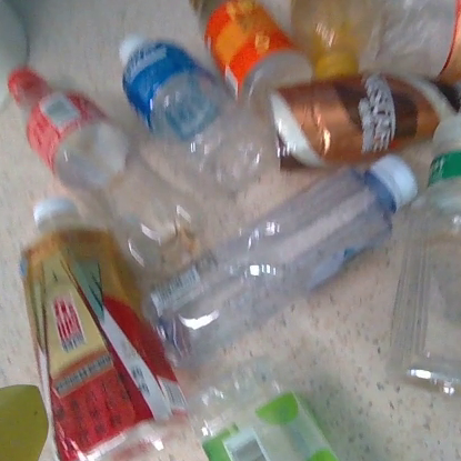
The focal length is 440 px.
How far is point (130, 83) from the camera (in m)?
0.32
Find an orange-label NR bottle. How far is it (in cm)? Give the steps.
Position in the image: (242, 33)
Edge pixels: (215, 60), (270, 16)
Span in pixels = sqrt((270 - 215)^2 + (60 - 16)^2) = 70 px
Real span ≈ 5.1 cm
Distance = focal length * real span / span in pixels = 440 * 5.1 / 70 = 32.1 cm
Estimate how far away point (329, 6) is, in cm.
31.6
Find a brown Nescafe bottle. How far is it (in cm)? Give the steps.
Position in the image: (356, 118)
Edge pixels: (390, 75), (403, 146)
Span in pixels = sqrt((403 - 390)^2 + (146 - 75)^2) = 72 px
Real span ≈ 4.5 cm
Distance = focal length * real span / span in pixels = 440 * 4.5 / 72 = 27.5 cm
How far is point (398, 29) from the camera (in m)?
0.30
